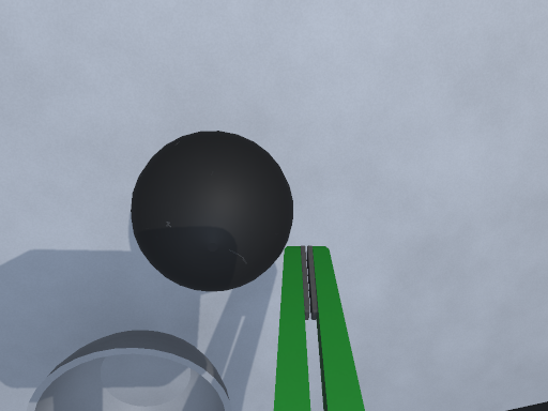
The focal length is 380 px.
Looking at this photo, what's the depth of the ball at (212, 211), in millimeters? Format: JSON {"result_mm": 109}
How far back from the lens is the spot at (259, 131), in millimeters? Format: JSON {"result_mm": 157}
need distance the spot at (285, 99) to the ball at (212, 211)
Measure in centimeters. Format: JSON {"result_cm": 6.7}
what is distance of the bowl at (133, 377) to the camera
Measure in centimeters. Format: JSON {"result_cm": 18.9}
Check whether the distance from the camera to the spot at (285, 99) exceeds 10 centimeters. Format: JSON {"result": true}
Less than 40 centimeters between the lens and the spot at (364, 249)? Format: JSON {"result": true}
